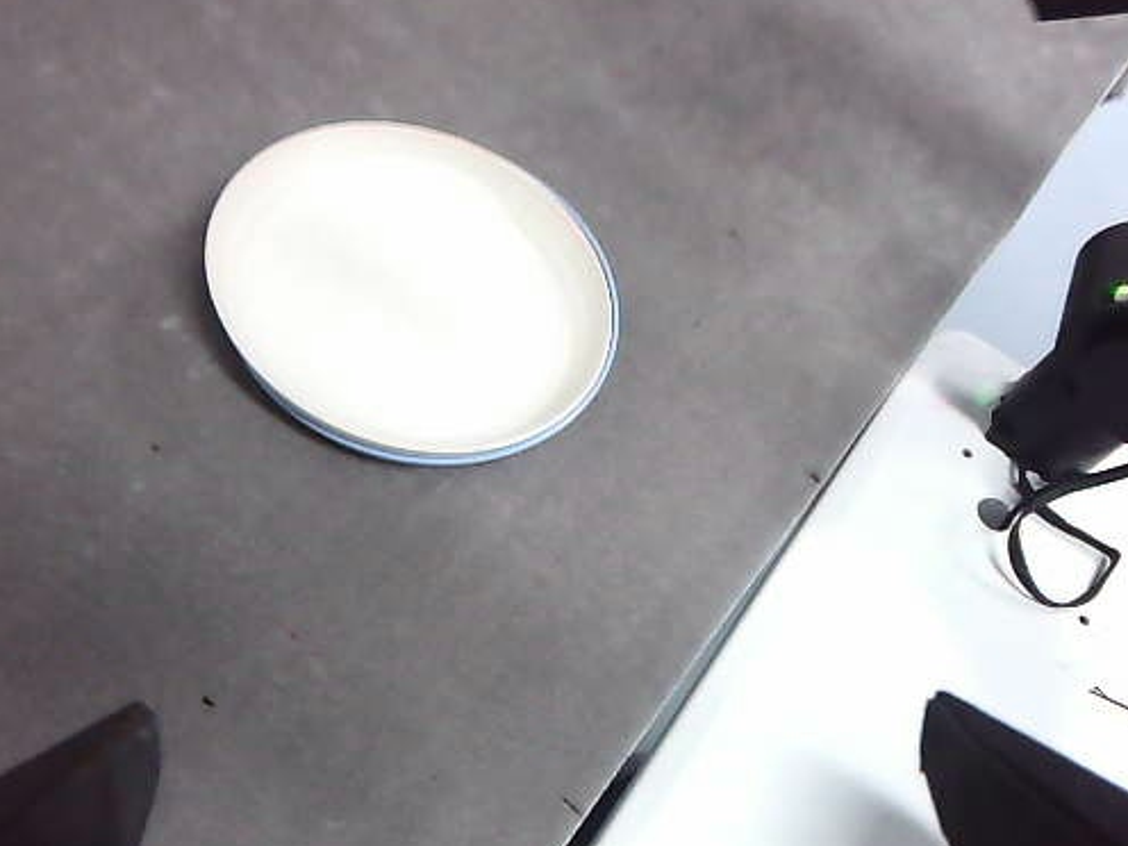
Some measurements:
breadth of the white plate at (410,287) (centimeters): 21
